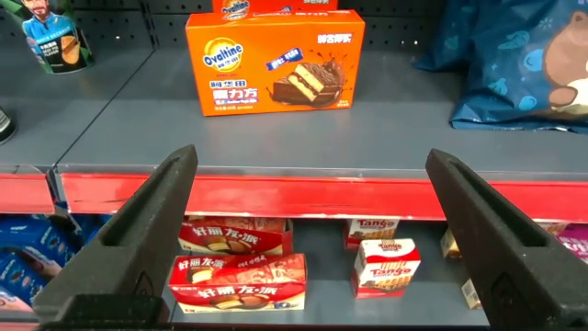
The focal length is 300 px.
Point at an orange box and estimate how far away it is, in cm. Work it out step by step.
Location: (277, 59)
Edge pixels: (193, 64), (358, 61)
Size in pixels = √((358 − 193)² + (64 − 61)²) = 165 px
Physical size ≈ 18.0 cm
Depth = focal length × physical size / size in pixels = 300 × 18.0 / 165 = 32.7 cm
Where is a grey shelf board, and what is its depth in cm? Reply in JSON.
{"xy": [370, 141], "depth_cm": 33.0}
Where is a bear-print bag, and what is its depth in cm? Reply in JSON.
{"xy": [525, 95], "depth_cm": 30.4}
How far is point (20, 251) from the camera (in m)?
0.572
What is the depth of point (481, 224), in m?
0.087
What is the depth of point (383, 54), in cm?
50.1
